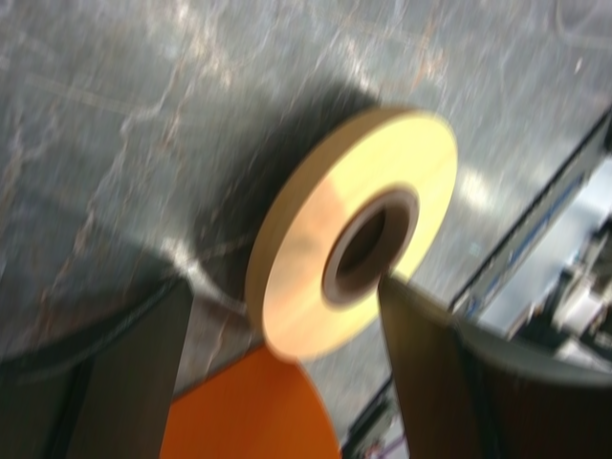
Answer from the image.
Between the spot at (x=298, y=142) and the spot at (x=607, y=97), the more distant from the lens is the spot at (x=607, y=97).
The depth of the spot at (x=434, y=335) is 3.7 inches.
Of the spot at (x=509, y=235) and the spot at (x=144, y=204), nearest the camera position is the spot at (x=144, y=204).
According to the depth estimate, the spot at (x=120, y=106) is 4.0 inches from the camera.
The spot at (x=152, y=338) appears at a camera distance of 4.1 inches.
